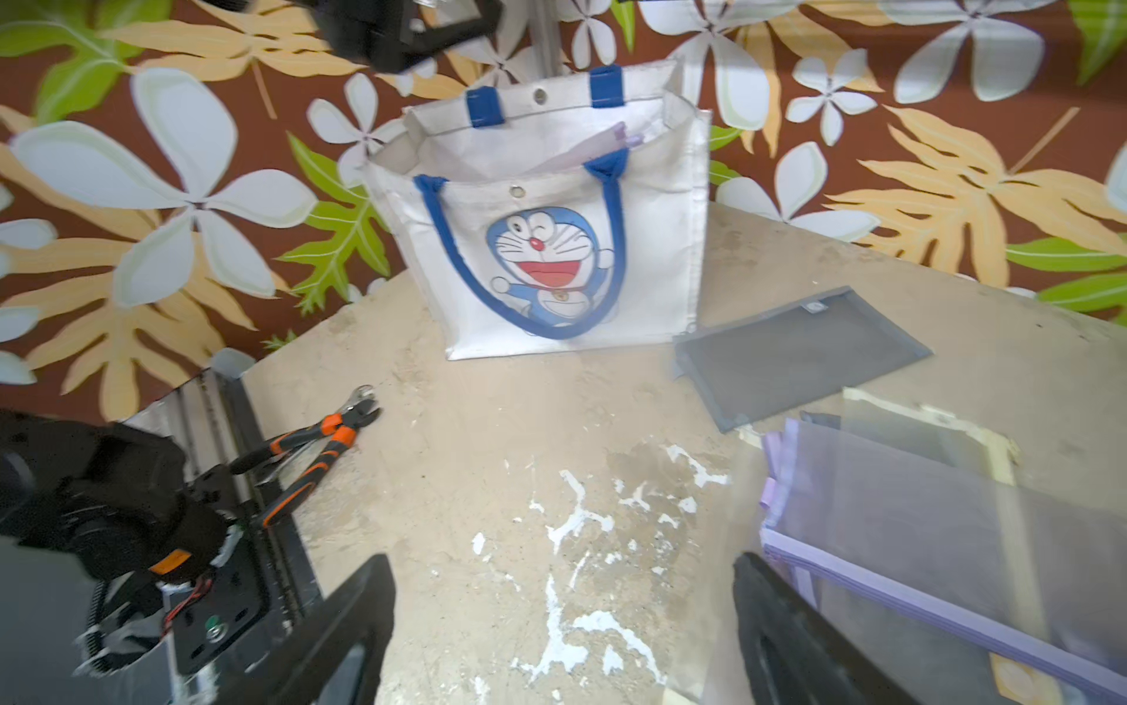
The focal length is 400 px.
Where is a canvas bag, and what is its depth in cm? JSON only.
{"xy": [592, 285], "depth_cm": 42.6}
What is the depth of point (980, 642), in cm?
23.4
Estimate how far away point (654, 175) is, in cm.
33.2
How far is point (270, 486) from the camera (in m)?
0.438
